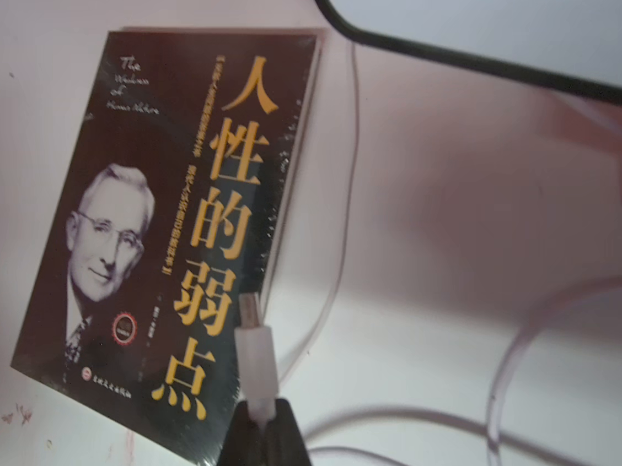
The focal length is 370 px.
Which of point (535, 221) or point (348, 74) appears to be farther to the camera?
point (348, 74)

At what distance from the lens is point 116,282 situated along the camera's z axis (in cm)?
19.6

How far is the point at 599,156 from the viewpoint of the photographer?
174 millimetres

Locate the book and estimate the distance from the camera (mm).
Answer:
(171, 206), 195 mm

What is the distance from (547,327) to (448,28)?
118mm

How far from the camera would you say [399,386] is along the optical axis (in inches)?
6.93

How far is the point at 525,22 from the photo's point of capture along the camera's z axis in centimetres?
12.0

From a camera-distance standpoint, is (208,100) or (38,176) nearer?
(208,100)

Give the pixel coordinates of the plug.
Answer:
(255, 348)

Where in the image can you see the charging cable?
(348, 206)

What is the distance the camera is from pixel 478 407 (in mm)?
170

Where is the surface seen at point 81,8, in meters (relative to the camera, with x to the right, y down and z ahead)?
(-0.174, -0.158, 0.250)

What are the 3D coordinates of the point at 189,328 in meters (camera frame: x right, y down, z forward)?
(-0.062, 0.045, 0.184)

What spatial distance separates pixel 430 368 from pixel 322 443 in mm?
59

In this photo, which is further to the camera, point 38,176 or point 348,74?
point 38,176

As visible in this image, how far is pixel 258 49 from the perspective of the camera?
0.197 metres

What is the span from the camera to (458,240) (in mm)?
180

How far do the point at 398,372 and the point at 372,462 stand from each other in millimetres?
38

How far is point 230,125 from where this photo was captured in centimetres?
19.4

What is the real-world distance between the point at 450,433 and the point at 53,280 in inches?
8.70
